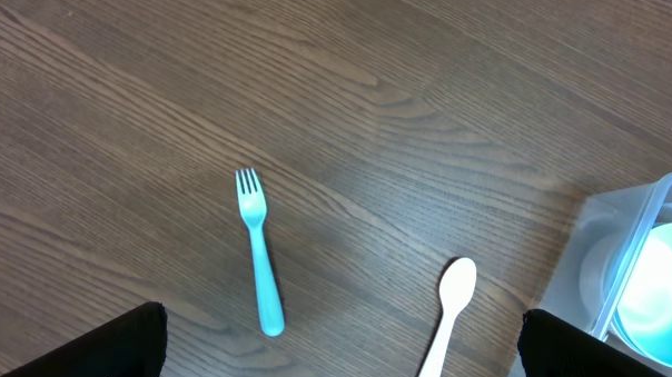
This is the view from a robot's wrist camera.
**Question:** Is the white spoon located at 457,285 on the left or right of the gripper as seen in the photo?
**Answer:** Right.

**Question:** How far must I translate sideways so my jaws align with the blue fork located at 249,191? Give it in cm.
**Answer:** 9.2 cm to the left.

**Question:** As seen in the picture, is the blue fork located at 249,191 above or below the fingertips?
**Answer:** Above.

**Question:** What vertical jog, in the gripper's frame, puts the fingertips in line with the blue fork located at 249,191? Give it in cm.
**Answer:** 7.9 cm down.

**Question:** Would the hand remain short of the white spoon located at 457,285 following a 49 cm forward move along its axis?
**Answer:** No.

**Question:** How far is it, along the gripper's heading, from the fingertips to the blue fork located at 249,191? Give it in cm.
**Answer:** 23.9 cm.

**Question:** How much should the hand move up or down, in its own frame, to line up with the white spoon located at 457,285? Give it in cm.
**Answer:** 16.0 cm down.

